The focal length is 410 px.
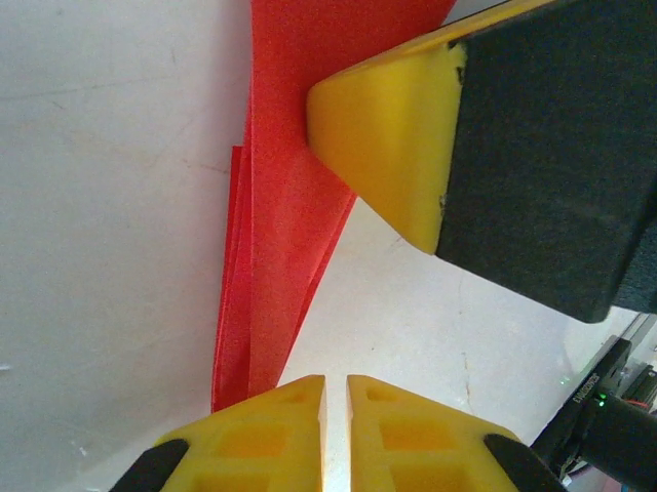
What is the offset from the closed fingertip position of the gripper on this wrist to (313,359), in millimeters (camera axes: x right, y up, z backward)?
(-6, 1, -25)

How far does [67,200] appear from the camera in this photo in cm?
6.8

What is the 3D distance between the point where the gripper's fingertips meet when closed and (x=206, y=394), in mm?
32

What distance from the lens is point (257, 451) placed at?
0.229 ft

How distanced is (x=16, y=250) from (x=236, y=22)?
0.056 metres

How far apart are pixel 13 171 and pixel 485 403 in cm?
22.7

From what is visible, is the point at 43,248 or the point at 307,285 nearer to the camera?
the point at 43,248

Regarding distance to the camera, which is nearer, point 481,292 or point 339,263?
point 339,263

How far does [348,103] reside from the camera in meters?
0.076

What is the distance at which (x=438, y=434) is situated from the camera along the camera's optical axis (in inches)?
2.71

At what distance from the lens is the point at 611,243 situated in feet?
0.202

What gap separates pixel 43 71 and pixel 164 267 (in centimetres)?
3.9

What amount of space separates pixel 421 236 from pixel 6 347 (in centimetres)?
7.4

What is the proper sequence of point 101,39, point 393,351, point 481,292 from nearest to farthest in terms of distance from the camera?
point 101,39
point 393,351
point 481,292

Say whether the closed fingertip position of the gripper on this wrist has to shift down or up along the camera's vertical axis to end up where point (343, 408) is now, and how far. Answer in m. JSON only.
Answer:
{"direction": "down", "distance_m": 0.020}

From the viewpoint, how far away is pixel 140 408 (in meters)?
0.087

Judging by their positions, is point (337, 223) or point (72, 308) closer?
point (72, 308)

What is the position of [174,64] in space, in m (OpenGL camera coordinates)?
(-0.028, 0.033, -0.072)

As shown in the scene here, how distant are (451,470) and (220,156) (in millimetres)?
69

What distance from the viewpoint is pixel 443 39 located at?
2.39 inches

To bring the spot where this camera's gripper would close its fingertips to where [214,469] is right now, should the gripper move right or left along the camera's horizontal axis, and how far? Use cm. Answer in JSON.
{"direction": "left", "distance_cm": 1.8}

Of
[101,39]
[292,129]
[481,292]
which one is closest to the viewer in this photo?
[101,39]

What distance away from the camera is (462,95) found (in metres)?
0.060

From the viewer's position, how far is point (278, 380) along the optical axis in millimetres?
108

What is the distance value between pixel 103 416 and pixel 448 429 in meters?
0.068

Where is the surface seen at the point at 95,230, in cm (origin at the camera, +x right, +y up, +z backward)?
(-4.2, 0.3, -7.2)

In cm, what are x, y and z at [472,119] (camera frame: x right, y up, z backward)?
(2.2, 1.9, -6.1)
